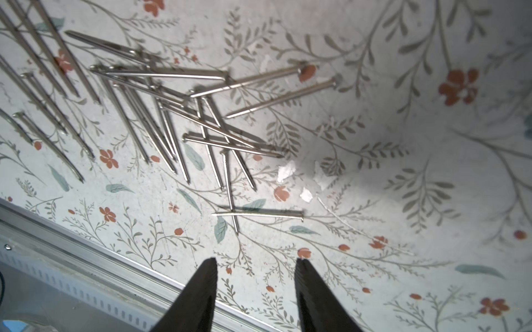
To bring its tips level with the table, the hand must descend 0.059 metres.
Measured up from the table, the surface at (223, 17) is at 0.000 metres.
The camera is 0.126 metres above the table.
